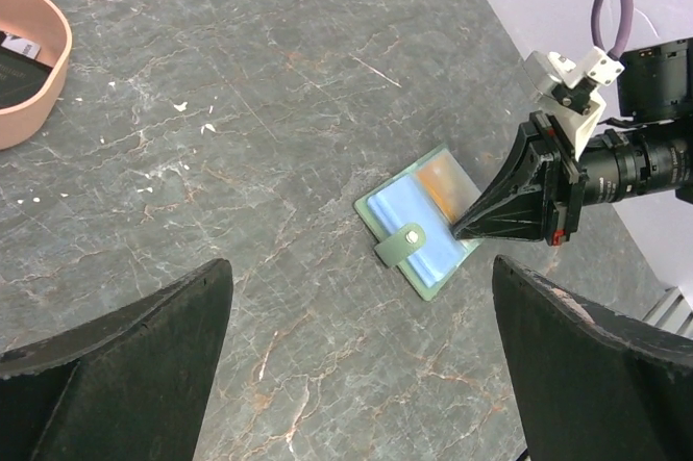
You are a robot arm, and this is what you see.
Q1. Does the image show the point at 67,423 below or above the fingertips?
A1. below

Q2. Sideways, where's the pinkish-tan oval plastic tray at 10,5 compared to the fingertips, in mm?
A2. left by 208 mm

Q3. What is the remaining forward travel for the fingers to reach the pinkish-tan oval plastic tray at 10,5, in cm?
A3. about 18.4 cm

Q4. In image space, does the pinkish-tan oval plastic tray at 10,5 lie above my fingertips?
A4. yes

